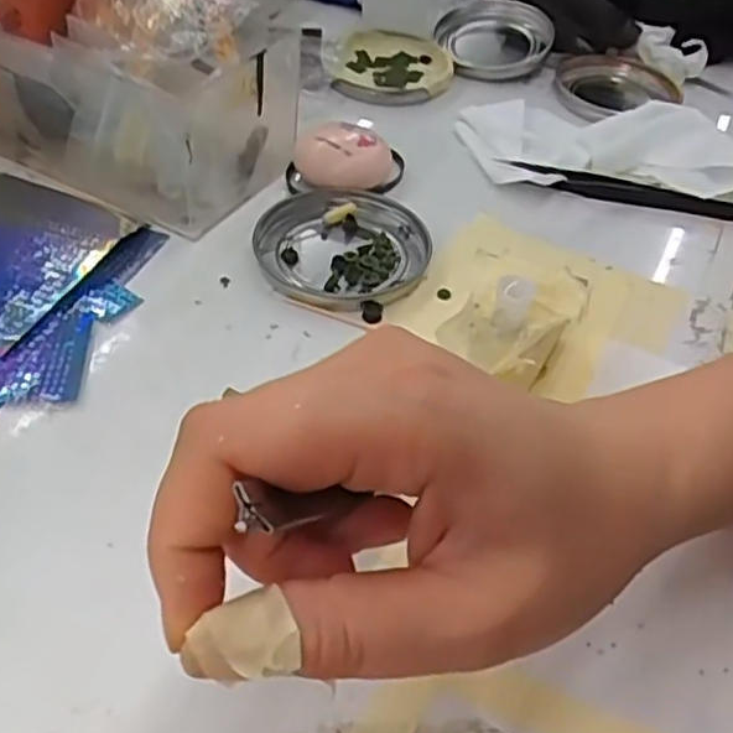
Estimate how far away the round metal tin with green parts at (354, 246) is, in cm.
36.8
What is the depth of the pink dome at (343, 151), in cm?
40.3
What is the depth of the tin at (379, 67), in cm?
50.2
